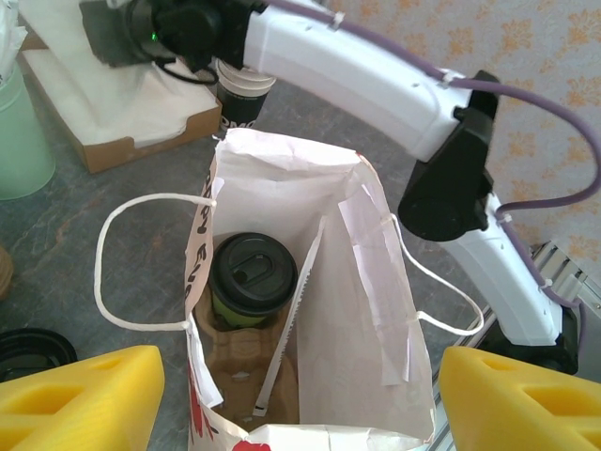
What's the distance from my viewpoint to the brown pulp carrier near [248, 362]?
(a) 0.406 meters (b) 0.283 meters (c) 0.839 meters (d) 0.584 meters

(a)

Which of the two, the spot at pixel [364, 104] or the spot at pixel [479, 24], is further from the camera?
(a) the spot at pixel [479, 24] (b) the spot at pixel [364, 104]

(a)

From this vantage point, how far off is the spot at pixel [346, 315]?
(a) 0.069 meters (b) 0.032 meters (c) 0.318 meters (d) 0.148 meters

(c)

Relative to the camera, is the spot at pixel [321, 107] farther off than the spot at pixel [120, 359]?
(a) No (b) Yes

(b)

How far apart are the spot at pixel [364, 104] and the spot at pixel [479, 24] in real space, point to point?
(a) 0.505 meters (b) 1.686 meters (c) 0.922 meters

(a)

